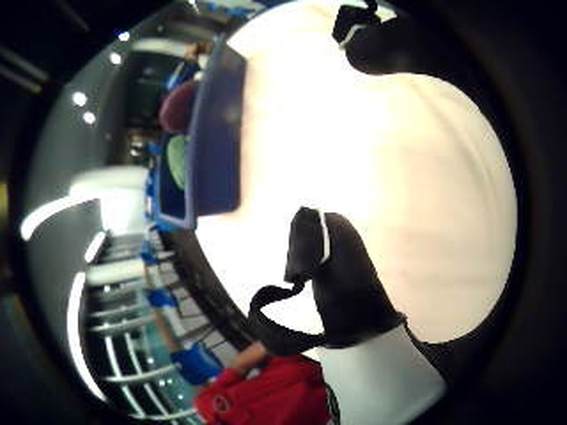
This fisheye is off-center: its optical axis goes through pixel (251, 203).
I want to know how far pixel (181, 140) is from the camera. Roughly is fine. 11 inches
